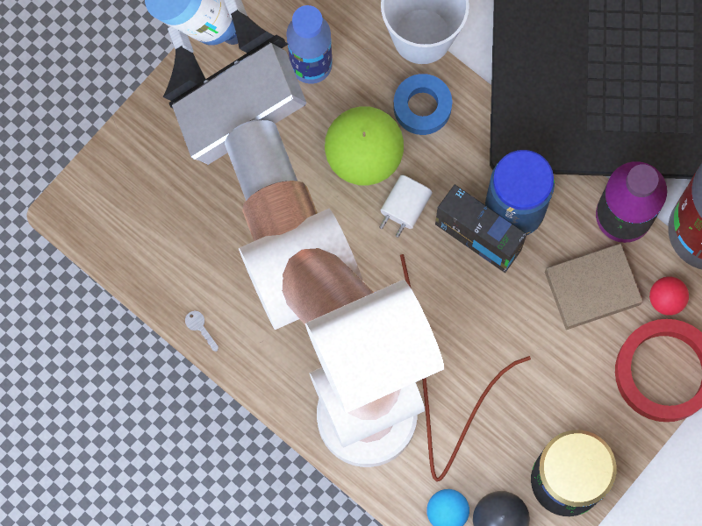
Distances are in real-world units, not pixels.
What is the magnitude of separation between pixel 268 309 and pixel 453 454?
426 mm

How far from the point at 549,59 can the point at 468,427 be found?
0.400 m

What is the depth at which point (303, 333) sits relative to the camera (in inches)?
79.91

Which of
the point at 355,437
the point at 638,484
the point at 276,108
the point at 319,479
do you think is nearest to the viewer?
the point at 276,108

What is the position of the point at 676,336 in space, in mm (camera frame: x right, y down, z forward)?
(333, 75, 2017)

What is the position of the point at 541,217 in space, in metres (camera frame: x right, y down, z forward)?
(0.194, -0.046, 2.006)

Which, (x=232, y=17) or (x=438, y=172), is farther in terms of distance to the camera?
(x=438, y=172)

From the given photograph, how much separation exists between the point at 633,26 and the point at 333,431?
53.7 centimetres

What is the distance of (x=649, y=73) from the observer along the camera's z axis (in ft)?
6.805

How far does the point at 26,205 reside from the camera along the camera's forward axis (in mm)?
2738

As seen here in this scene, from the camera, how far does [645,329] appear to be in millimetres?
2003

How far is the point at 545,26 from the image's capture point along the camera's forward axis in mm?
2088

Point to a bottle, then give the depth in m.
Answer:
(310, 45), 1.982 m

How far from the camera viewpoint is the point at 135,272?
2.045 m

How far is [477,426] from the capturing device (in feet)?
6.585

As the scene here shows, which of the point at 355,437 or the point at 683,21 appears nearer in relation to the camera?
the point at 355,437

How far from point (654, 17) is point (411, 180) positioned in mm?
315

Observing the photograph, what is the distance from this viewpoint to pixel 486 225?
1975 mm
